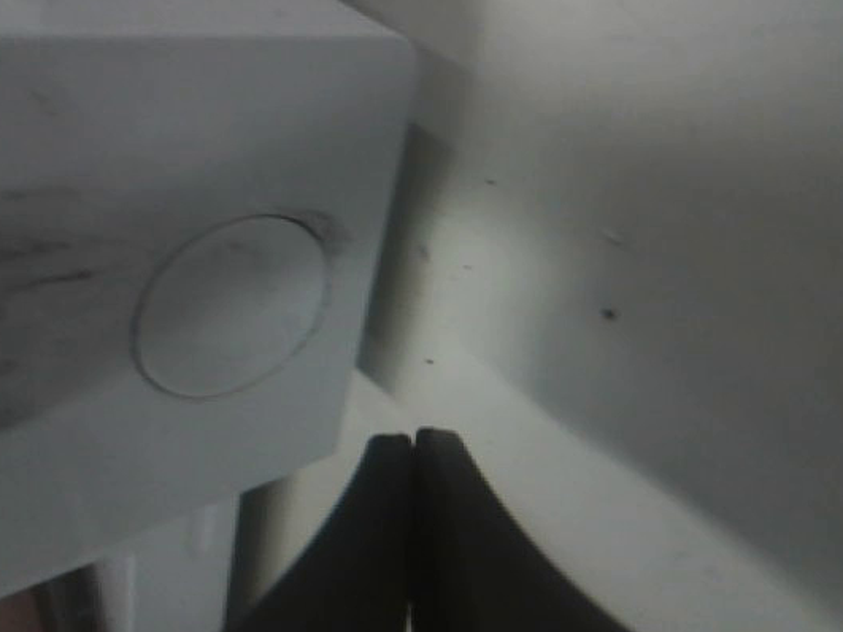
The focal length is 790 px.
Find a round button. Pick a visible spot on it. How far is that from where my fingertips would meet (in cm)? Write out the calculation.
Where the fingertips would meet: pixel (409, 491), depth ≈ 12.0 cm
Round button: pixel (234, 304), depth ≈ 13.3 cm
Ahead = object depth − fingertip depth = 13.3 − 12.0 = 1.3 cm
Right of the fingertips ≈ -2.9 cm
Down from the fingertips ≈ -2.8 cm
Straight-line distance = √(ahead² + right² + down²) = √(1.3² + (-2.9)² + (-2.8)²) = 4.2 cm
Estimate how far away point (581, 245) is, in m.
0.131
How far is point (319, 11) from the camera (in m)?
0.134
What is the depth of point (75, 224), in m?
0.109
